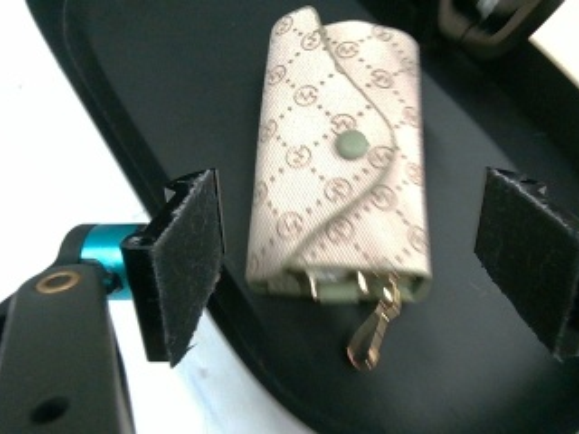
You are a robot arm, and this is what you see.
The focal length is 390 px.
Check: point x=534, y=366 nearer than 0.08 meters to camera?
No
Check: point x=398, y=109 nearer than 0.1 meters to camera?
No
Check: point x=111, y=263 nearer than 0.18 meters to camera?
Yes
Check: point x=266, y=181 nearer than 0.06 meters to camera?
No
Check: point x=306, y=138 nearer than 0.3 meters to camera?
Yes
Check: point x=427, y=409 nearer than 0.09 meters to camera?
No
